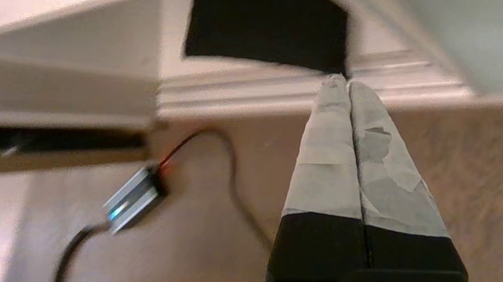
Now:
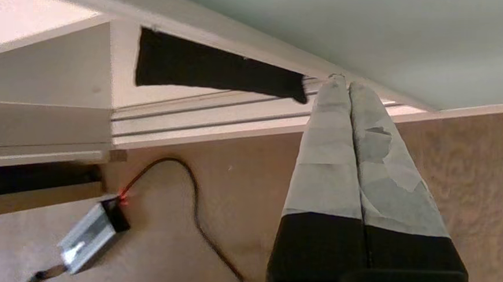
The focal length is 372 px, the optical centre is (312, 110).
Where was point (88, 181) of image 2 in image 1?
[132, 147]
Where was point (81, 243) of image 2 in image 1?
[124, 205]
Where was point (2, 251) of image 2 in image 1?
[53, 208]
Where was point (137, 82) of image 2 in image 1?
[185, 54]
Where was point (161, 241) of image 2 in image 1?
[198, 209]
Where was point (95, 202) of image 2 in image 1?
[139, 167]
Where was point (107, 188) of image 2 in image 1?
[150, 154]
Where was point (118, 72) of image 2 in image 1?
[167, 44]
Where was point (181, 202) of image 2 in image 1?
[219, 173]
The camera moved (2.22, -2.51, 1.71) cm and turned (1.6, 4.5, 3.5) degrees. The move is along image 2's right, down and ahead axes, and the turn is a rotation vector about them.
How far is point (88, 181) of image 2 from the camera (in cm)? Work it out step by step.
Match in image 1: (132, 147)
Lens distortion: small
Without the rotation = (132, 147) rotated by (-1.6, -4.5, -3.5) degrees = (97, 172)
Shift in x = 97 - 88 = 9 px, too small to triangulate
Depth: about 108.1 cm
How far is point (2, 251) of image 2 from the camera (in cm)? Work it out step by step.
Match in image 1: (53, 208)
Lens distortion: too large to triangulate
Depth: about 129.0 cm
